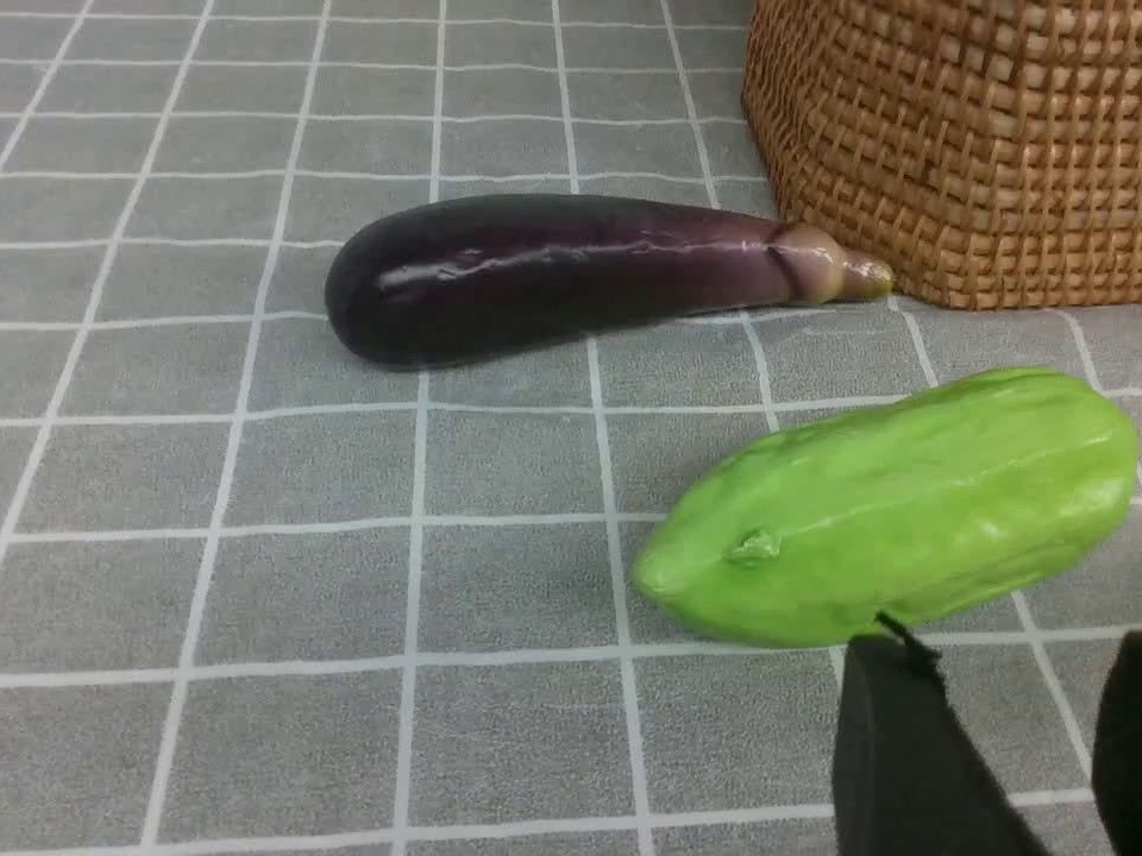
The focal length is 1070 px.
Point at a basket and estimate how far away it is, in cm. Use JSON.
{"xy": [1054, 143], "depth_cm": 30.1}
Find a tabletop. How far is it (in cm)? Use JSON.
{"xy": [184, 477], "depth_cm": 27.1}
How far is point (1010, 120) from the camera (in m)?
0.298
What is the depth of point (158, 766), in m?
0.217
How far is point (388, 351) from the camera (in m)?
0.289
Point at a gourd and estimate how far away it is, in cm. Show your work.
Position in the image: (885, 511)
Edge pixels: (638, 589), (1137, 443)
Size in the image = √((1137 − 638)² + (589 − 443)²) = 520 px
Real size ≈ 11.6 cm
Depth = focal length × real size ÷ size in the image = 1070 × 11.6 ÷ 520 = 23.9 cm
